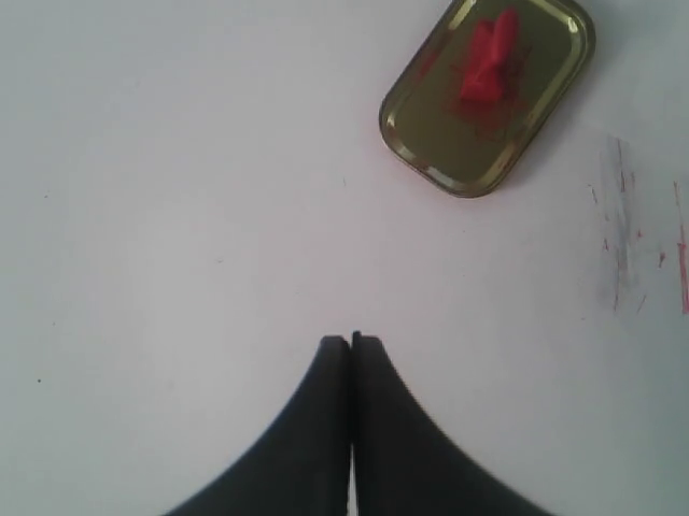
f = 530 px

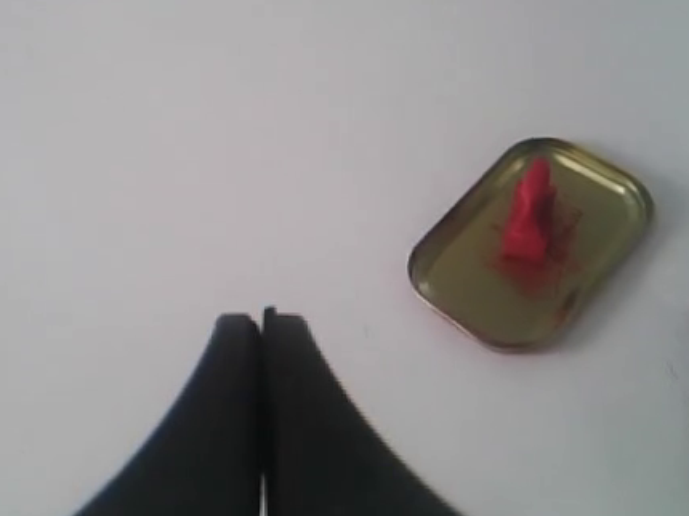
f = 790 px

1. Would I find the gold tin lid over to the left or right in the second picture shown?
Right
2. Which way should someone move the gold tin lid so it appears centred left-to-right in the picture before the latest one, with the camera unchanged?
Left
